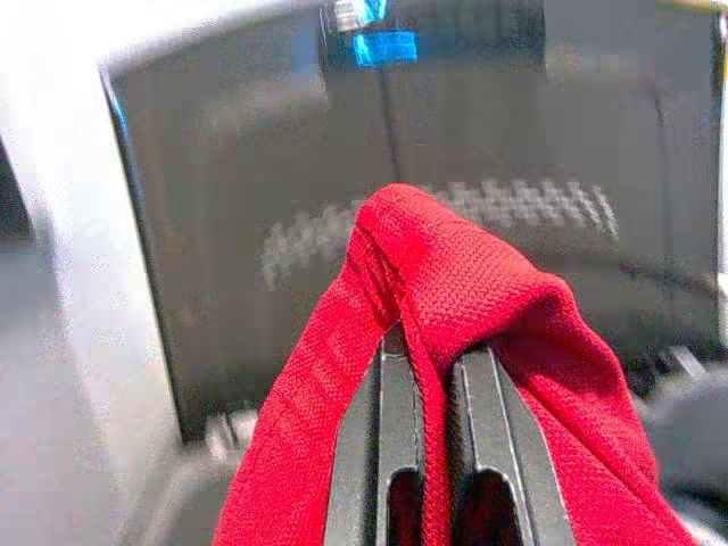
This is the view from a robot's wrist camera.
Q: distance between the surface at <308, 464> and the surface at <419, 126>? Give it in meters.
0.243 m
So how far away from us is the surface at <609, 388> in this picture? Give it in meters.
0.099 m
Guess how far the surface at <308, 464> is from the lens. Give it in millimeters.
90 mm
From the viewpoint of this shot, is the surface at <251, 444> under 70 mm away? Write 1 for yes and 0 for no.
0
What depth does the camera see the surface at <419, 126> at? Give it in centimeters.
29.2 cm
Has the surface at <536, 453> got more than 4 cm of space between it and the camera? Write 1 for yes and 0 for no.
1
